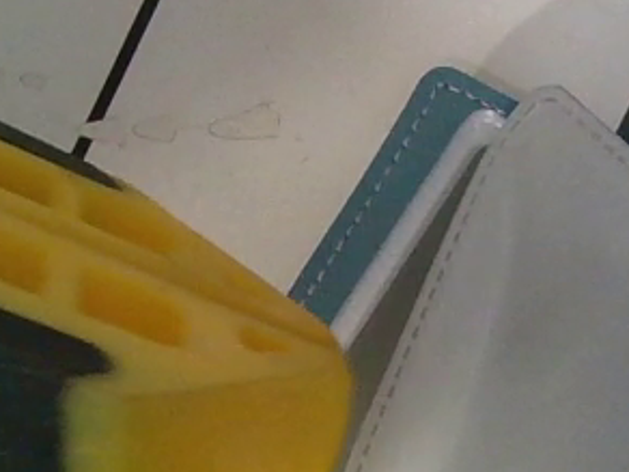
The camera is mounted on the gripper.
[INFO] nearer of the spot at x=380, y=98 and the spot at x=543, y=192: the spot at x=543, y=192
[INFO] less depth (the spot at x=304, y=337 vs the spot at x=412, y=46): the spot at x=304, y=337
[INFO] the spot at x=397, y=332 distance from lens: 13.8 centimetres
